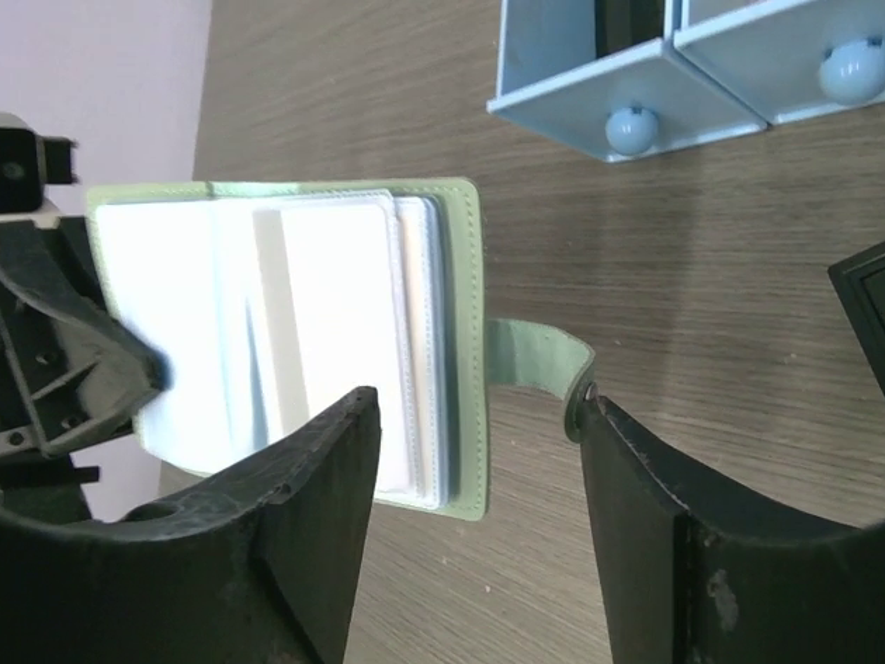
right shift needed to reach the holder located at (285, 330)? Return a boolean. false
how far do I still have to push forward to be even with the holder located at (285, 330)
Report lengths in cm. A rough figure will do. Just the number. 4
